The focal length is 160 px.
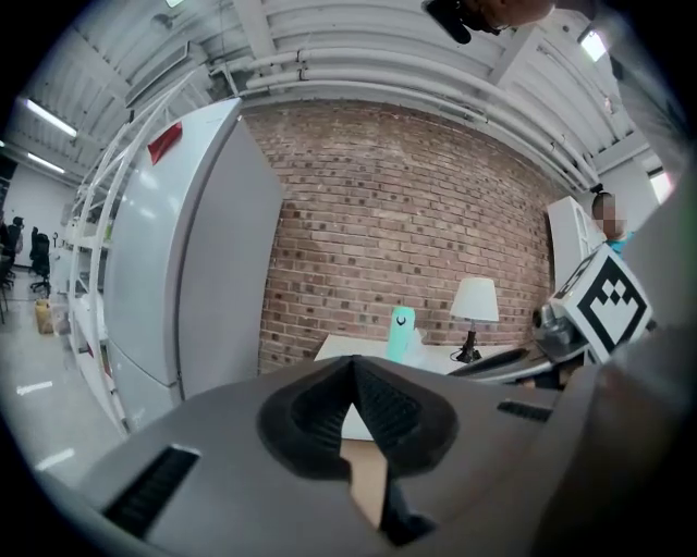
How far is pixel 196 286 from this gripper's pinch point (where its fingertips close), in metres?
0.495

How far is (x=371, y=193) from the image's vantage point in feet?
2.907

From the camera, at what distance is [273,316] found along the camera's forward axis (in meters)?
0.835

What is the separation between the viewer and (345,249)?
0.863 m

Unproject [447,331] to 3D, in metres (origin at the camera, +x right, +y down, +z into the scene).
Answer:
(0.559, 0.303, 0.836)

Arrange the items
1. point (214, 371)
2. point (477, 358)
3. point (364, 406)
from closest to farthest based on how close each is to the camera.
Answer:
point (364, 406) → point (214, 371) → point (477, 358)

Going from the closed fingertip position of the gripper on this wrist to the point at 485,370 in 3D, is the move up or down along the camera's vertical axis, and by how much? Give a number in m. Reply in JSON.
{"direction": "down", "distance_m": 0.049}

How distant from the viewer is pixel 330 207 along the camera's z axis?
0.879 meters

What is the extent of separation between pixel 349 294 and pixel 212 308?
0.600m

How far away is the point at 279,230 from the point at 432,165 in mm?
1070

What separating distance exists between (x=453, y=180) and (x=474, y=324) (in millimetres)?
925

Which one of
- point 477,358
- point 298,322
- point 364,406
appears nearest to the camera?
point 364,406

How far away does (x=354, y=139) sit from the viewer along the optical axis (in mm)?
915

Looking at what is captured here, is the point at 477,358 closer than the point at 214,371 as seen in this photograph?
No

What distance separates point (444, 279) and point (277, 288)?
3.061 ft

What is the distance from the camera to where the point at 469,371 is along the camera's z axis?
142 millimetres

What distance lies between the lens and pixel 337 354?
59.8 centimetres

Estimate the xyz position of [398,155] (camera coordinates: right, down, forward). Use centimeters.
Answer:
(32.1, -81.3, 90.7)

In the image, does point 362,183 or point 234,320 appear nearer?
point 234,320

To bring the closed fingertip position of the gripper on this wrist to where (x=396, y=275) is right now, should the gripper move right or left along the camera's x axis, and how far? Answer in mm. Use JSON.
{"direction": "right", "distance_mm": 247}

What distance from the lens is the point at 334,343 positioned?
0.717 meters

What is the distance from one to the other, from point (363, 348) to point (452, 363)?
384mm

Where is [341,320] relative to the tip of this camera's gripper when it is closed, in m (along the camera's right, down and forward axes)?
(-0.048, 0.165, 0.727)

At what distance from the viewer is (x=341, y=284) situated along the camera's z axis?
851 mm

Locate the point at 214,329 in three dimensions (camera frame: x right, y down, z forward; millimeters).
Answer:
(-441, 166, 436)

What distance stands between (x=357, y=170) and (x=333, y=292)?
2.450 feet

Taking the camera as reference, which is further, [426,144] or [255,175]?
[426,144]
